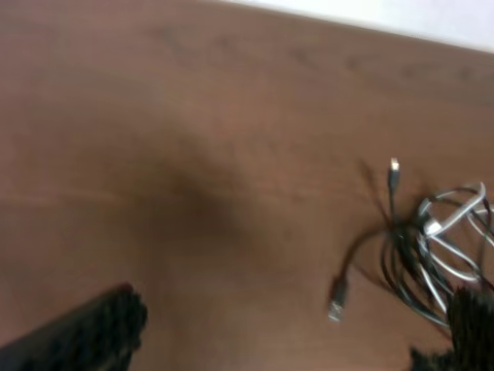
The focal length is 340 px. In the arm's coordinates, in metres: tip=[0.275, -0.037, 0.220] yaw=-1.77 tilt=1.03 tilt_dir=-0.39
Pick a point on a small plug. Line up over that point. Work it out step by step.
Small plug: at (340, 288)
Spot straight below the gripper: (213, 357)
Gap right in the picture: about 0.119 m
Gap up in the picture: about 0.068 m
Picture right, in the arm's axes = (cos(yaw), sin(yaw)) = (cos(-1.77), sin(-1.77)) = (-0.198, -0.980)
Picture up, in the arm's axes = (-sin(yaw), cos(yaw)) = (0.980, -0.198)
Move = gap right * picture right + gap up * picture up = 0.119 * (-0.198, -0.980) + 0.068 * (0.980, -0.198) = (0.043, -0.130) m
Goal = tip + move = (0.275, -0.037) + (0.043, -0.130) = (0.318, -0.167) m
Distance to move = sqrt(0.043^2 + (-0.130)^2) = 0.137 m
Already lined up (within 0.02 m)? 0.137 >= 0.02, so no
